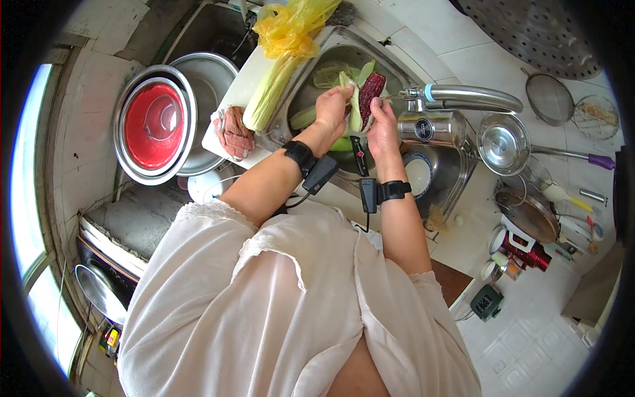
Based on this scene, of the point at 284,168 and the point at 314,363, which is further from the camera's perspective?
the point at 284,168

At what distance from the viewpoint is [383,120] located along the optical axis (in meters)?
0.380

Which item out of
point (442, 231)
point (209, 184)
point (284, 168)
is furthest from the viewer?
point (209, 184)

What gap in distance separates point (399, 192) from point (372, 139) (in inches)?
5.22

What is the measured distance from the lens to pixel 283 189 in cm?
33.6

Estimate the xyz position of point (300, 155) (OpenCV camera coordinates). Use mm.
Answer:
(-35, -72, 337)

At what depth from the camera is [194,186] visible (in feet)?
2.882

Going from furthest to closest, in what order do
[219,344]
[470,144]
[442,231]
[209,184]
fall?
1. [209,184]
2. [442,231]
3. [470,144]
4. [219,344]

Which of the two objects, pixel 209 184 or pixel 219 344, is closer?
pixel 219 344

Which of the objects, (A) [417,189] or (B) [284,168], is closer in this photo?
(B) [284,168]

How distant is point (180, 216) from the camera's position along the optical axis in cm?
22.4

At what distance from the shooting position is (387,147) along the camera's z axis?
1.262 ft

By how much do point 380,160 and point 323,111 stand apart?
15.5 cm

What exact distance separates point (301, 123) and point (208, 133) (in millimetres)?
261

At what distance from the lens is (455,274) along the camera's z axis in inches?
46.09

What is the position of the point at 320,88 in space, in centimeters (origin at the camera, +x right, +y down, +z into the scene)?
(-0.4, -34.0, 56.5)

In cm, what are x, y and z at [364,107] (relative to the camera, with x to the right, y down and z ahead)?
(9.4, -19.9, 40.5)

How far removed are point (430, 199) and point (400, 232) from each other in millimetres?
494

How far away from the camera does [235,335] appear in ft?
0.380

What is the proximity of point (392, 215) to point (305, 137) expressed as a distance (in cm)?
21.4

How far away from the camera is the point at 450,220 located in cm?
69.1

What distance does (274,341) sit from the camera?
12.1 cm

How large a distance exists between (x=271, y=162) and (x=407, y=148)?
0.549 metres
